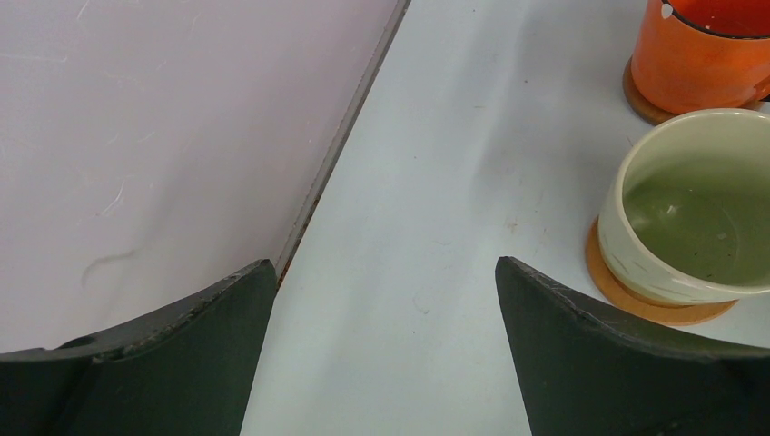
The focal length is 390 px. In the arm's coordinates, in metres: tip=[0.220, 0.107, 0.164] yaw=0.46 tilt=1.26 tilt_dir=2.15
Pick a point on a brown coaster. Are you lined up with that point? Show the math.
Brown coaster: pixel (666, 313)
Spot straight below the gripper: (460, 316)
Error right in the image: about 0.127 m
Error up in the image: about -0.006 m
Image right, in the arm's axes = (cos(yaw), sin(yaw)) = (cos(0.46), sin(0.46)) = (0.896, 0.444)
Image up, in the arm's axes = (-sin(yaw), cos(yaw)) = (-0.444, 0.896)
Move = error right * image right + error up * image up = 0.127 * (0.896, 0.444) + (-0.006) * (-0.444, 0.896) = (0.116, 0.051) m
New position = tip + move = (0.220, 0.107) + (0.116, 0.051) = (0.336, 0.158) m
Length of the move = sqrt(0.116^2 + 0.051^2) = 0.127 m
Lined up (within 0.02 m)? 0.127 >= 0.02, so no
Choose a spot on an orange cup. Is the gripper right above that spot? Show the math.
Orange cup: pixel (701, 54)
Spot straight below the gripper: (460, 316)
Error right in the image: about 0.157 m
Error up in the image: about 0.124 m
Image right, in the arm's axes = (cos(yaw), sin(yaw)) = (cos(0.46), sin(0.46)) = (0.896, 0.444)
Image up, in the arm's axes = (-sin(yaw), cos(yaw)) = (-0.444, 0.896)
Move = error right * image right + error up * image up = 0.157 * (0.896, 0.444) + 0.124 * (-0.444, 0.896) = (0.086, 0.181) m
New position = tip + move = (0.220, 0.107) + (0.086, 0.181) = (0.306, 0.288) m
Length of the move = sqrt(0.086^2 + 0.181^2) = 0.200 m
Lined up (within 0.02 m)? 0.200 >= 0.02, so no
